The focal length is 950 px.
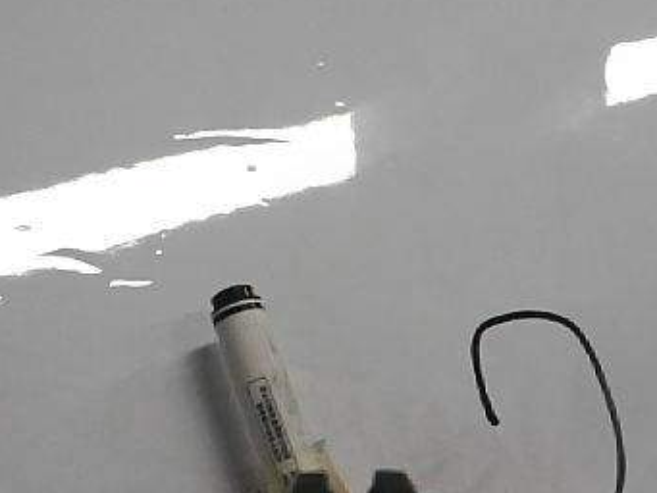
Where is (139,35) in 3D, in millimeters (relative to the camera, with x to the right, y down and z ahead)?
(-62, -70, 318)

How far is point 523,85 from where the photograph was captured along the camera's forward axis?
0.374m

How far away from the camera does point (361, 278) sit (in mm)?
308

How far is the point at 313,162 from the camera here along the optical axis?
321mm

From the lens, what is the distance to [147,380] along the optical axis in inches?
10.49

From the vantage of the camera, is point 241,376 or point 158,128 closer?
point 241,376

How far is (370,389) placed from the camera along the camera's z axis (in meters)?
0.291

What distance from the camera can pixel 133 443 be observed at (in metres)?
0.257

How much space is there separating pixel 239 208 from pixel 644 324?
0.154 meters

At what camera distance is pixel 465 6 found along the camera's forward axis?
14.96 inches

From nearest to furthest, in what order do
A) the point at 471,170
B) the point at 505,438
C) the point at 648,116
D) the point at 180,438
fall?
1. the point at 180,438
2. the point at 505,438
3. the point at 471,170
4. the point at 648,116

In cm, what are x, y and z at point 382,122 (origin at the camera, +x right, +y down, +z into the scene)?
(1.9, -4.4, 34.0)

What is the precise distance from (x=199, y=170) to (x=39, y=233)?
0.055 meters

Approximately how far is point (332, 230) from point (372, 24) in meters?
0.092

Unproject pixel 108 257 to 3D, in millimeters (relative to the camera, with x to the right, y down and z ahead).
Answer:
(-64, 3, 279)

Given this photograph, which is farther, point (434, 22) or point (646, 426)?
point (434, 22)

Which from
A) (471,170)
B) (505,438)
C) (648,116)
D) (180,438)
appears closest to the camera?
(180,438)

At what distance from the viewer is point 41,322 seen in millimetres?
264

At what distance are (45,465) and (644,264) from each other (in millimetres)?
227

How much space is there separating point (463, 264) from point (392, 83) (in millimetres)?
74

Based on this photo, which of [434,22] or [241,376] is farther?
[434,22]

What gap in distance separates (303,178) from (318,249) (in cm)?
2.6

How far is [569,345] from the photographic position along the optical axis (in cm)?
32.7
